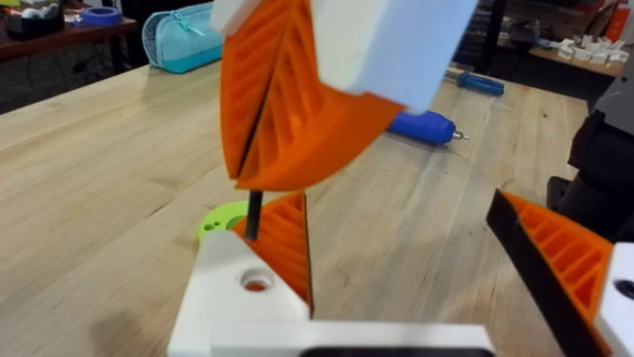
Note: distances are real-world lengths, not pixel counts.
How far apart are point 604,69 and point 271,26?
1.845 meters

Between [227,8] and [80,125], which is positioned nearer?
[227,8]

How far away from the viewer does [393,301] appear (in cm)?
34.8

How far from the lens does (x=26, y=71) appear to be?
2305 millimetres

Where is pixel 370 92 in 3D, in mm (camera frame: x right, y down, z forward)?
(10, -17, 77)

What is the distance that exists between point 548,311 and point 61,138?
0.562 metres

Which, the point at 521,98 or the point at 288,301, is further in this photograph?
the point at 521,98

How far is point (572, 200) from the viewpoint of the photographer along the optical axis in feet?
1.342

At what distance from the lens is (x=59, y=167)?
17.74 inches

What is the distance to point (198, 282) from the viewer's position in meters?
0.089

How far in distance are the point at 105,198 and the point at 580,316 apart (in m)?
0.434

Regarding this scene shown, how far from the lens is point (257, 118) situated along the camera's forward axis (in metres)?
0.113

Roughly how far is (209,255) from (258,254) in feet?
0.048

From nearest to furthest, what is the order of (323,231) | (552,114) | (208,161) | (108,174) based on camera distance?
(323,231), (108,174), (208,161), (552,114)

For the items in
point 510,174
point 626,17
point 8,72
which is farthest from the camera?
point 8,72

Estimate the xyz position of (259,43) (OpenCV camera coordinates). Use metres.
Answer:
(-0.016, -0.038, 0.112)

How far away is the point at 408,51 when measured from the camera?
7.5 cm

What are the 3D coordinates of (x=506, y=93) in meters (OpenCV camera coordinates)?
(0.385, -0.171, 0.813)

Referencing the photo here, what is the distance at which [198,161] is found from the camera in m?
0.491

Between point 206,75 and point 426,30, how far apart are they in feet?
2.299

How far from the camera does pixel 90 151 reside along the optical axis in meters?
0.484

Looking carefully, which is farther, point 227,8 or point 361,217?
point 361,217

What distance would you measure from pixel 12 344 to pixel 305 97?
0.316 m
